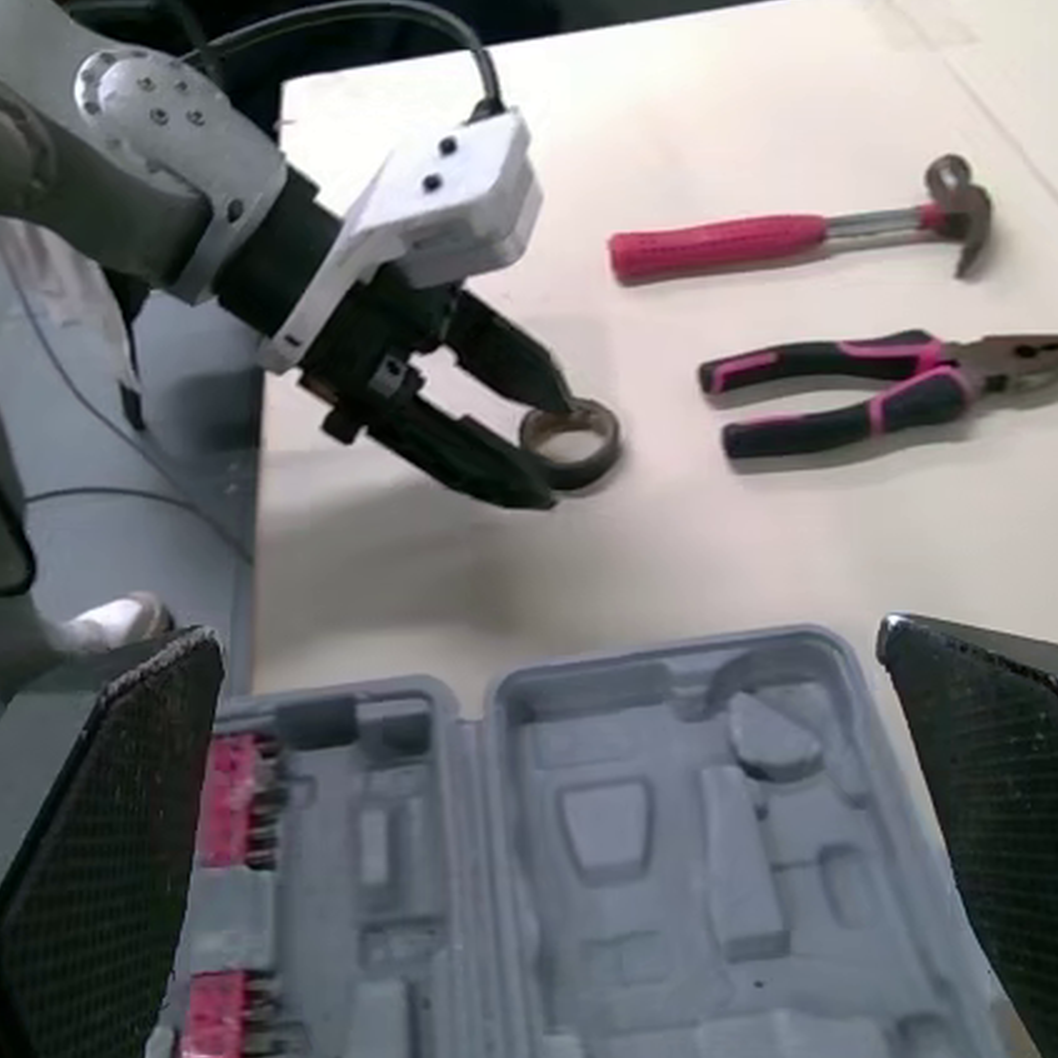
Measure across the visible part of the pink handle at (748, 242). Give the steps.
Real size: about 10.0 cm
Opposite edges: (610, 259), (826, 234)
Size in pixels = sqrt((826 - 610)^2 + (259 - 234)^2) = 217 px
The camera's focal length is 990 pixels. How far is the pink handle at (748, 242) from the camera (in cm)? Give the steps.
Distance from the camera = focal length * real size / size in pixels = 990 * 10.0 / 217 = 45.6 cm
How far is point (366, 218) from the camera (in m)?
0.29
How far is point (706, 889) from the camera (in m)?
0.28
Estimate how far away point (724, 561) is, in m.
0.36
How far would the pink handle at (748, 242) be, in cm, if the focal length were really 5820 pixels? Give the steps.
Distance from the camera = focal length * real size / size in pixels = 5820 * 10.0 / 217 = 268.2 cm
